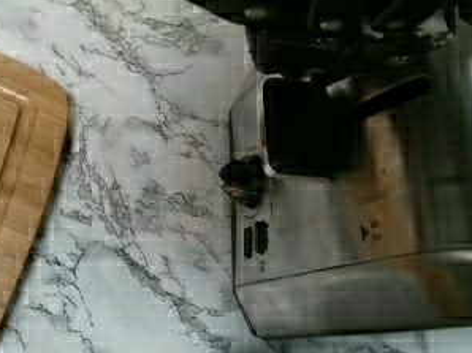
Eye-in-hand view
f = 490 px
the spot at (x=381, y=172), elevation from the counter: 15 cm
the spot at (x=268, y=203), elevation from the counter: 7 cm
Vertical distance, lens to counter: 28 cm
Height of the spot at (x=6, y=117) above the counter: 2 cm
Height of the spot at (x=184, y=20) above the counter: 0 cm
